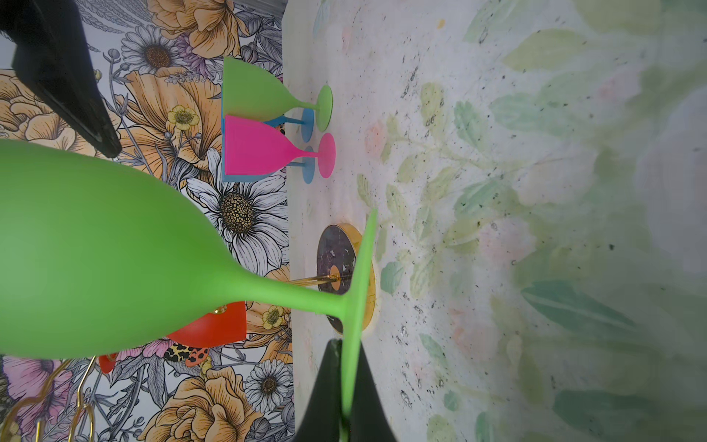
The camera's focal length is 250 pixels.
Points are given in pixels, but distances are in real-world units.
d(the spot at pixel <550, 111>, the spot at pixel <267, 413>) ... 0.85 meters.
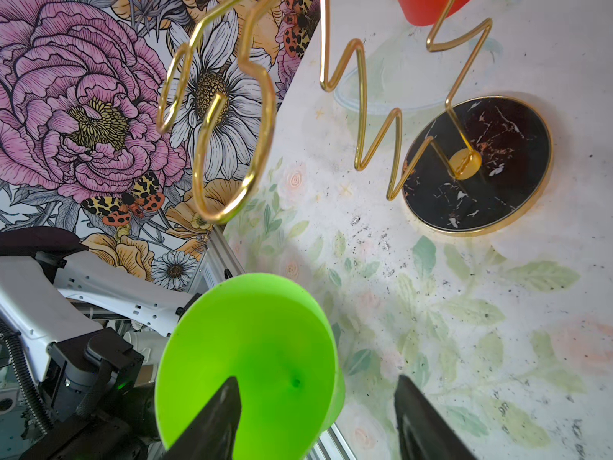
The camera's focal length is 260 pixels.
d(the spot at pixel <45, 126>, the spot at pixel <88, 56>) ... 0.14 meters.
